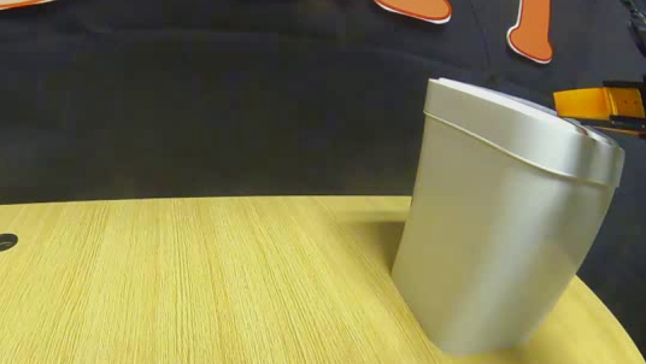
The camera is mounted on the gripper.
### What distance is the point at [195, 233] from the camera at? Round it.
46 cm

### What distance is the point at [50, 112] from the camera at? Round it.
41 cm

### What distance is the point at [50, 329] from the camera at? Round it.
25 cm

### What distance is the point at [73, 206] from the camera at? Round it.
47 cm

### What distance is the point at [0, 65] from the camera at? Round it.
35 cm

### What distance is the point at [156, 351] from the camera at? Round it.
26 cm

